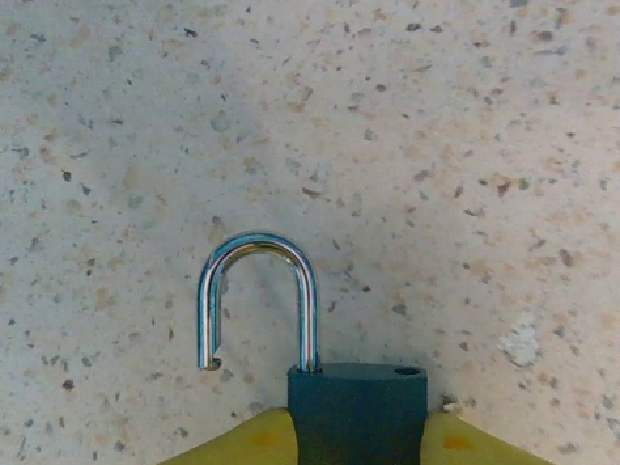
What's the z-distance of the spot at (x=514, y=129) from the camera, in cm? Answer in JSON. -> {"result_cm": 10.2}
What's the z-distance of the spot at (x=96, y=313) from the camera, in cm? Answer in JSON. -> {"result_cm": 11.4}
What's the z-distance of the spot at (x=170, y=385) from the camera, in cm? Answer in JSON. -> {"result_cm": 11.0}
What's the z-distance of the spot at (x=301, y=17) from the camera, in cm? Answer in JSON. -> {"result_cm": 11.0}
